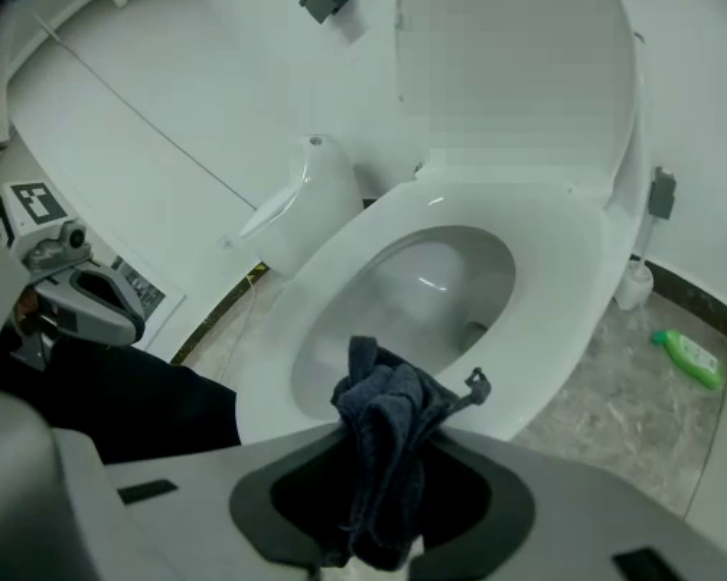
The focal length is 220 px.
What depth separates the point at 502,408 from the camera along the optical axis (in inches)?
4.15

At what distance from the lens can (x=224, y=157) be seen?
4.297 ft

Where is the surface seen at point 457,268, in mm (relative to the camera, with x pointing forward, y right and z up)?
(387, 176, 43)

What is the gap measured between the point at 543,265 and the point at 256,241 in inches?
42.60

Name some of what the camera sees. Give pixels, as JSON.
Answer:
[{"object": "dark cloth", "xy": [382, 410]}]

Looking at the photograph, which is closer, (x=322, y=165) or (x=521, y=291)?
(x=521, y=291)

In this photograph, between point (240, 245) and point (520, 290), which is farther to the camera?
point (240, 245)

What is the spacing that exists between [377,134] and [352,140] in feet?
0.726

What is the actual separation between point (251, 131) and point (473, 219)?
175.3cm

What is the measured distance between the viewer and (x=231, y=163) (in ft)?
4.420

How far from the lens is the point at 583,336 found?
0.324 feet

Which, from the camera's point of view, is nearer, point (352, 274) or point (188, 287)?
point (352, 274)

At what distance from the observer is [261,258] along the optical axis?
110.0 centimetres

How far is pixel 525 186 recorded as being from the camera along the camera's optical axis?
226 millimetres

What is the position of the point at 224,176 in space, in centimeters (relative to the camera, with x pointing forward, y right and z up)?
(135.7, -98.7, 82.3)

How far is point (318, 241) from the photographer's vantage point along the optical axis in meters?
1.055

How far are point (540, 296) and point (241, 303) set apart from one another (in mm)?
1776

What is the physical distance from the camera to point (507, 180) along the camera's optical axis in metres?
0.250
